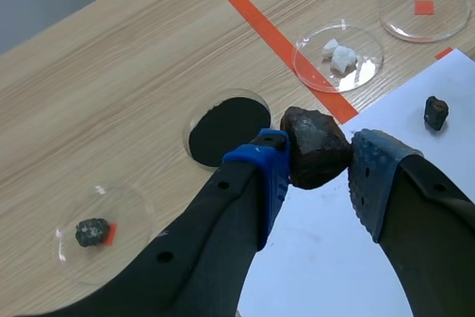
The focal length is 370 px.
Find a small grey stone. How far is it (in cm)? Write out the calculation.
Pixel: (93, 231)
Edge pixels: (91, 218), (94, 245)
Apparent size = √((94 − 91)² + (245 − 218)²) = 27 px
Real size ≈ 2.3 cm
Depth = focal length × real size / apparent size = 370 × 2.3 / 27 = 31.5 cm
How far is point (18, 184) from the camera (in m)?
0.383
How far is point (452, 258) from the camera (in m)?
0.085
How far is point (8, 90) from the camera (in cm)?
46.2
